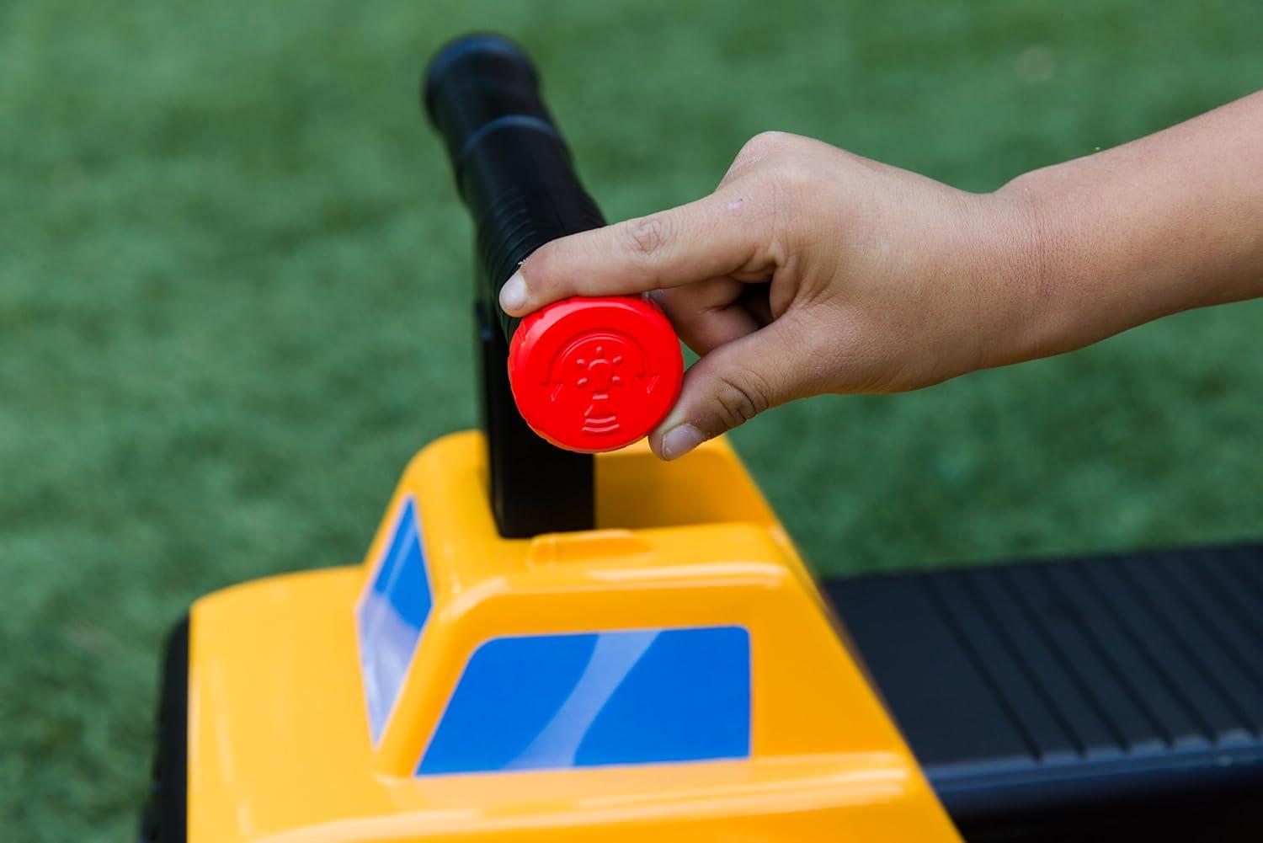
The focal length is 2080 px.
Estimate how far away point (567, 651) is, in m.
0.48
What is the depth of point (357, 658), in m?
0.54
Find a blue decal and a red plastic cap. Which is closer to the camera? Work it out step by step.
Blue decal: pixel (596, 701), depth ≈ 48.3 cm
Red plastic cap: pixel (595, 370), depth ≈ 42.1 cm
Depths: 42.1 < 48.3
Closer: red plastic cap
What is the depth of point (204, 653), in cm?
55.1
